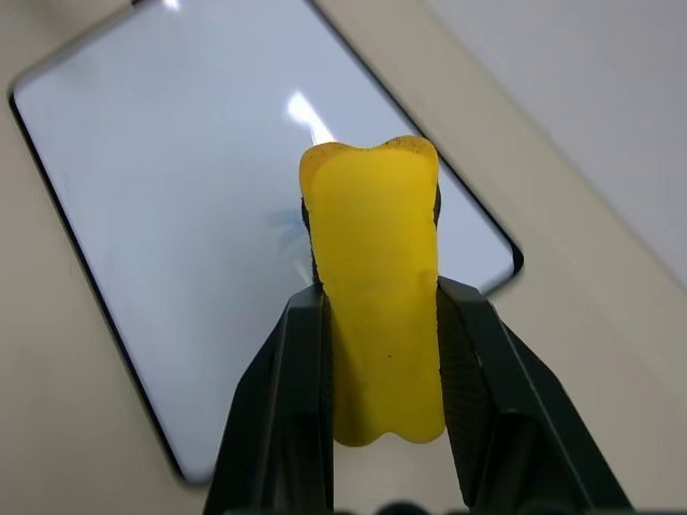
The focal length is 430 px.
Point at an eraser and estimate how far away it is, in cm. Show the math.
Pixel: (377, 311)
Edge pixels: (367, 148), (382, 435)
Apparent size = √((382 − 367)² + (435 − 148)²) = 287 px
Actual size ≈ 6.1 cm
Distance = focal length × actual size ÷ apparent size = 430 × 6.1 ÷ 287 = 9.1 cm
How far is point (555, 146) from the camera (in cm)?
25.2
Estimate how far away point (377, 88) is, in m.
0.248
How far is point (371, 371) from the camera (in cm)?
8.8
